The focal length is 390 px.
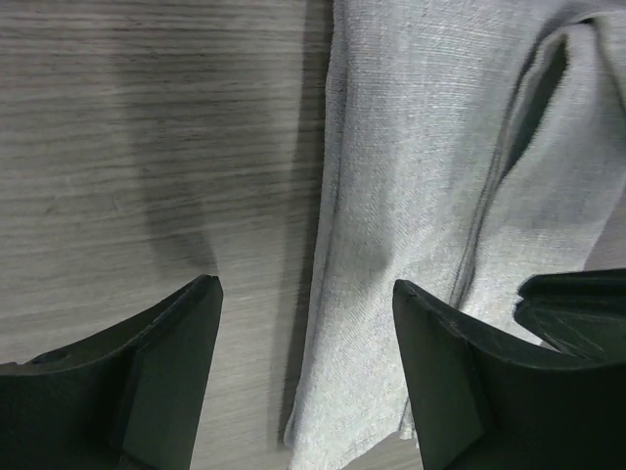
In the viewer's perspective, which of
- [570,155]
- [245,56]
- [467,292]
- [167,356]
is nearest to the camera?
[167,356]

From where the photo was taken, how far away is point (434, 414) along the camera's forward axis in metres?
0.097

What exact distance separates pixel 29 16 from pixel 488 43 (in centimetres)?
14.0

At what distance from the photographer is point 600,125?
0.164 meters

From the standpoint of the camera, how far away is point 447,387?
8.8 centimetres

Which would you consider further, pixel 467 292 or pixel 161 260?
pixel 467 292

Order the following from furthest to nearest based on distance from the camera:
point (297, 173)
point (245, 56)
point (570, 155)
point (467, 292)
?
1. point (467, 292)
2. point (570, 155)
3. point (297, 173)
4. point (245, 56)

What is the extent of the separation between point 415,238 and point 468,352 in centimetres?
9.1

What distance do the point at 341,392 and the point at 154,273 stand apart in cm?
11.1

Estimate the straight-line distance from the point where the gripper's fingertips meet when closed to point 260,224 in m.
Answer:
0.029

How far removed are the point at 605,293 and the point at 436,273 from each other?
69 millimetres

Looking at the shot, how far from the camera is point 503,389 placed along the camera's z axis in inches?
2.47

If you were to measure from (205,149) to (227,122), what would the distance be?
12 millimetres

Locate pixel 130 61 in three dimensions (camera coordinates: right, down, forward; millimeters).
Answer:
(-54, -52, 112)

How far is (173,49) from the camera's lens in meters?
0.114

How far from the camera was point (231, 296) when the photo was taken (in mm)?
166

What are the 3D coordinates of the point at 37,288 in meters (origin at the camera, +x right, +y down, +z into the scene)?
(-0.100, 0.018, 0.137)

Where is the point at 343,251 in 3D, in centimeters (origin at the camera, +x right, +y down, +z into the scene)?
(1.2, 0.5, 14.9)

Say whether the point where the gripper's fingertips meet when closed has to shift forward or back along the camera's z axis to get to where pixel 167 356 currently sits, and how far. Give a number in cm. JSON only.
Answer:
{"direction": "back", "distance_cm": 5.6}

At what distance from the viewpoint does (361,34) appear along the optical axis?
117 millimetres

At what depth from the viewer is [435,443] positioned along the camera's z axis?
97 mm

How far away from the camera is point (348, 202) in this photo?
14.1cm

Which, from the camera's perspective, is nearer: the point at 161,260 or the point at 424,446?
the point at 424,446

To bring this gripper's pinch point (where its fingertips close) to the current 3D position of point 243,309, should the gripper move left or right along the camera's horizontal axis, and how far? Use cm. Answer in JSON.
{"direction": "left", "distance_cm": 2.8}

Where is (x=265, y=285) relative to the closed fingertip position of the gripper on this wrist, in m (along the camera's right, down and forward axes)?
(-0.018, 0.003, 0.019)

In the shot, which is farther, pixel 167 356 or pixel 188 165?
pixel 188 165

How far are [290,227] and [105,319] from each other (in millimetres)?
82
